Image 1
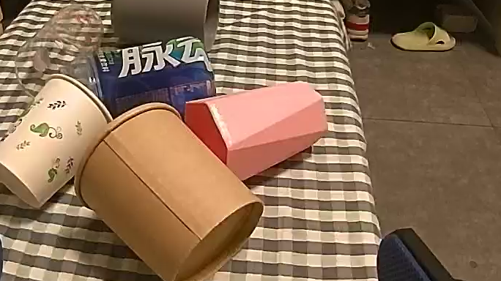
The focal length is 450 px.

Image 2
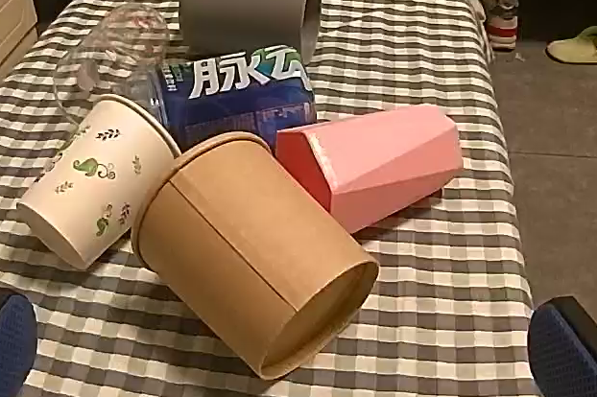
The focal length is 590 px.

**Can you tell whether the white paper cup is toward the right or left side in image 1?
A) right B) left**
B)

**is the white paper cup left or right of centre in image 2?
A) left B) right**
A)

